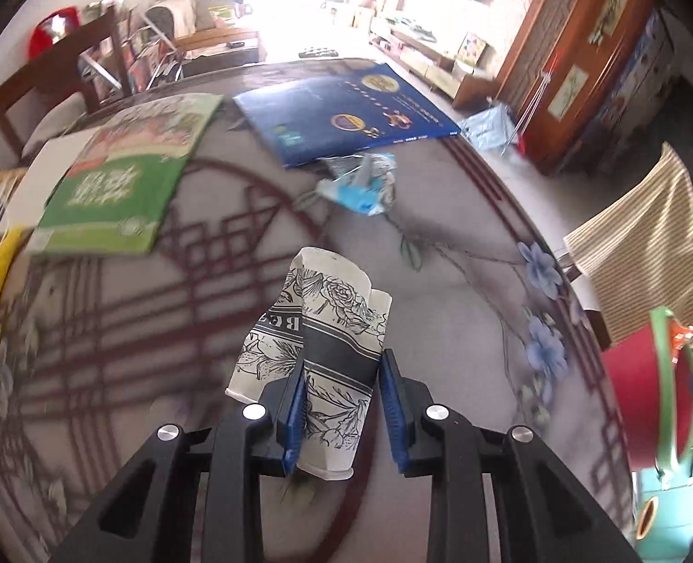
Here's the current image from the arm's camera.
more remote of the crushed paper cup and pixel x=501, y=132:
pixel x=501, y=132
the crumpled blue wrapper distance from viewpoint:
20.1 cm
the worktop at x=439, y=264 observed depth:
22.4 cm
pixel x=575, y=423-pixel x=449, y=111 closer to camera:
pixel x=575, y=423
pixel x=464, y=109 depth from viewpoint:
200.6 cm
